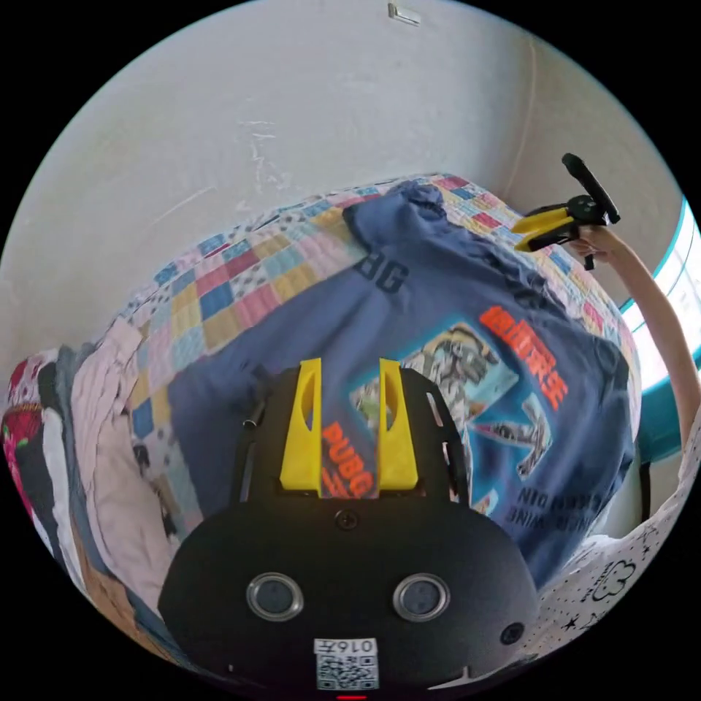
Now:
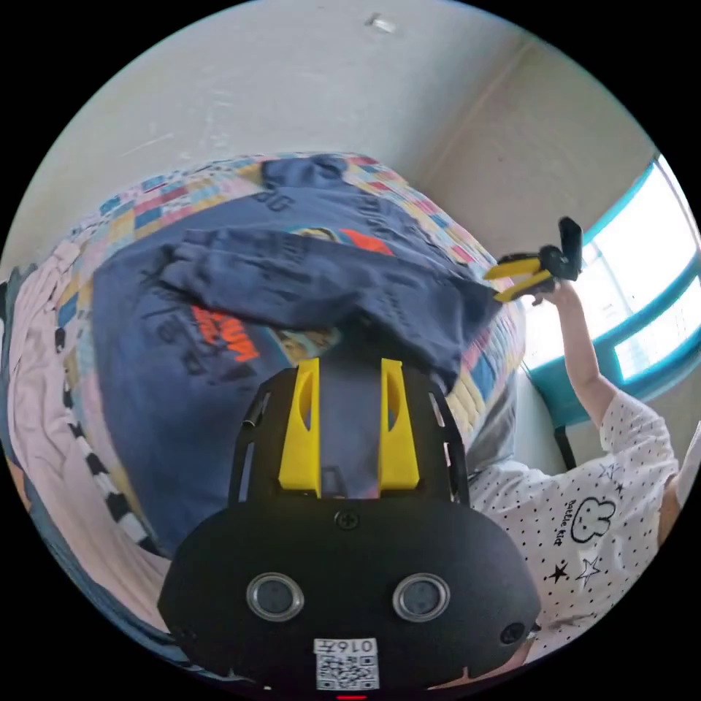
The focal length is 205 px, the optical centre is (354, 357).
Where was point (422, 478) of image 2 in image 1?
on the gripper
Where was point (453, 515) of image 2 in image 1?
on the gripper
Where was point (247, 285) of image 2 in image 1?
hidden
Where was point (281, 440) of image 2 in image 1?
on the gripper
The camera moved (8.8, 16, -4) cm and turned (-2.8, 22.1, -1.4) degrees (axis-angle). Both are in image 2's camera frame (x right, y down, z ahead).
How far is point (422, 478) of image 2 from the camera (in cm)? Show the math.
Match in image 1: it moves with the camera, so can't triangulate
Depth by eye ≈ 6.0 cm
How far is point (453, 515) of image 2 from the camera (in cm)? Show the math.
Match in image 1: it moves with the camera, so can't triangulate
Depth by eye ≈ 4.4 cm
